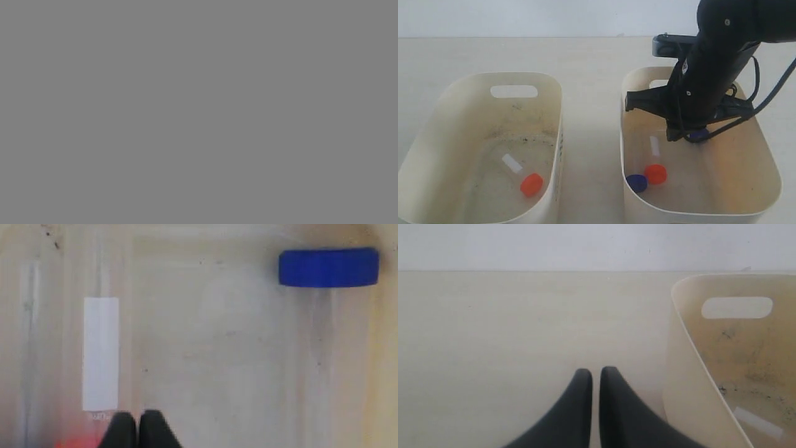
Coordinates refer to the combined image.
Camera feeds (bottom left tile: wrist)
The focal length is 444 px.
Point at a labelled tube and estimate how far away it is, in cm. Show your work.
Position in the image: (101, 354)
Edges: (63, 353), (130, 357)
Span in the image = sqrt((130 - 63)**2 + (357 - 353)**2) = 67 px
Physical span ~ 3.1 cm
Depth = focal length * physical span / span in the image = 444 * 3.1 / 67 = 20.5 cm
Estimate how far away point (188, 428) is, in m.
0.201
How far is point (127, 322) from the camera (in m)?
0.197
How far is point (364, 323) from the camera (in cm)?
17.8
